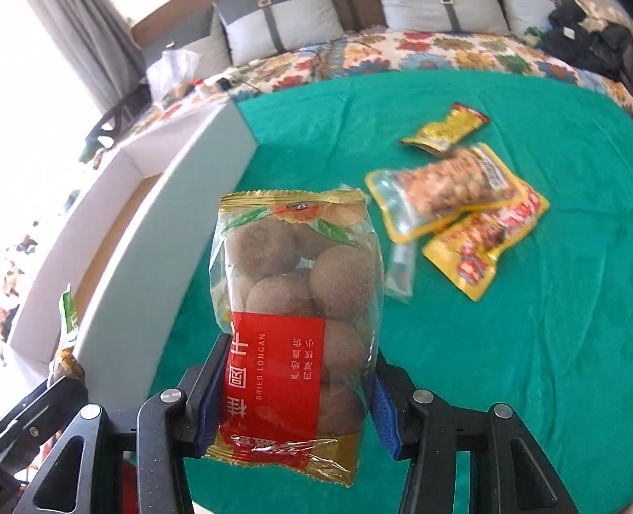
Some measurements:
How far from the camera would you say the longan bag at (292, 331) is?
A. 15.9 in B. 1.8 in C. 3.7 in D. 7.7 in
C. 3.7 in
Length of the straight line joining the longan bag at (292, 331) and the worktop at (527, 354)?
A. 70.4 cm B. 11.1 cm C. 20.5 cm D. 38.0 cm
C. 20.5 cm
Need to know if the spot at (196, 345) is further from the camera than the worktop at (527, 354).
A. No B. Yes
B. Yes
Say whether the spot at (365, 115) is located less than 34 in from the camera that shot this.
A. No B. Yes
B. Yes
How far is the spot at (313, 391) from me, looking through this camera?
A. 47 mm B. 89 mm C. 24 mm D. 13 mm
B. 89 mm
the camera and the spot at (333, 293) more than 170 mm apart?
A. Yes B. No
B. No
